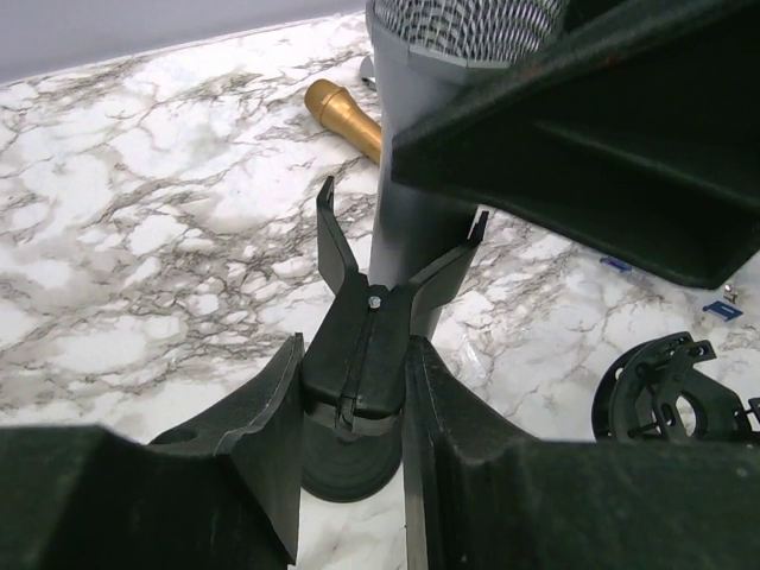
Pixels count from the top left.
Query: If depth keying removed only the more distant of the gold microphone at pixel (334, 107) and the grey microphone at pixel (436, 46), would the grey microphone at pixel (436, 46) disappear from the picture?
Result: no
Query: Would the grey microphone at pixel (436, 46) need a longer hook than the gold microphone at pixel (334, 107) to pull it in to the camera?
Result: no
